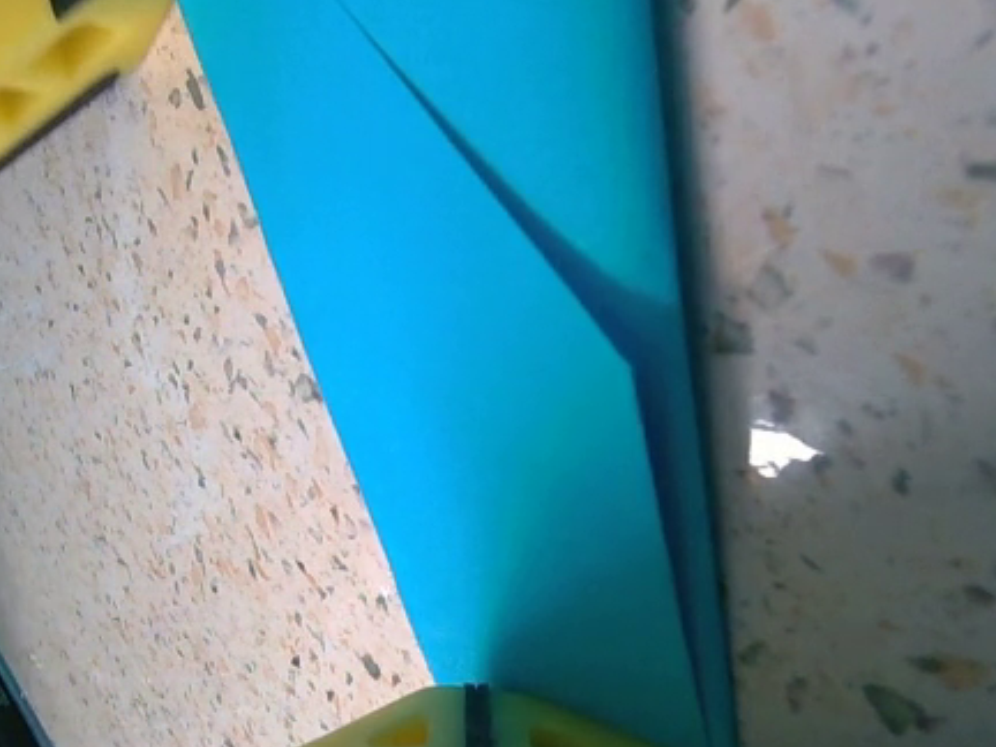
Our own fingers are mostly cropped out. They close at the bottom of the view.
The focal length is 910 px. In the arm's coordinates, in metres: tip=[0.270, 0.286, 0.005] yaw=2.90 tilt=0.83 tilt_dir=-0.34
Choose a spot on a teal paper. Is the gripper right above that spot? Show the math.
Teal paper: pixel (420, 17)
Going straight down, the gripper lands at: (508, 726)
Gap right in the picture ≈ -0.006 m
Gap up in the picture ≈ 0.069 m
Picture right, in the arm's axes = (cos(yaw), sin(yaw)) = (cos(2.90), sin(2.90)) = (-0.971, 0.239)
Picture up, in the arm's axes = (-sin(yaw), cos(yaw)) = (-0.239, -0.971)
Move = gap right × picture right + gap up × picture up = -0.006 × (-0.971, 0.239) + 0.069 × (-0.239, -0.971) = (-0.011, -0.068) m
Goal = tip + move = (0.270, 0.286) + (-0.011, -0.068) = (0.259, 0.218) m
Length of the move = √((-0.011)² + (-0.068)²) = 0.069 m
Lined up (within 0.02 m)? 0.069 ≥ 0.02, so no
